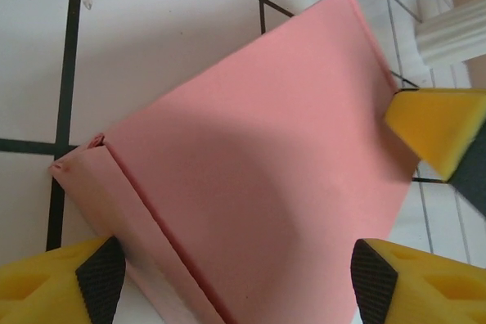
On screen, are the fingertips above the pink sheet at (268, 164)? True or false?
False
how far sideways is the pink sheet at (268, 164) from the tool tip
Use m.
Right: 0.010 metres
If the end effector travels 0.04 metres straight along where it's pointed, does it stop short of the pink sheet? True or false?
False
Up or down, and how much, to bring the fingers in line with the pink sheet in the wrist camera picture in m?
Up: 0.018 metres
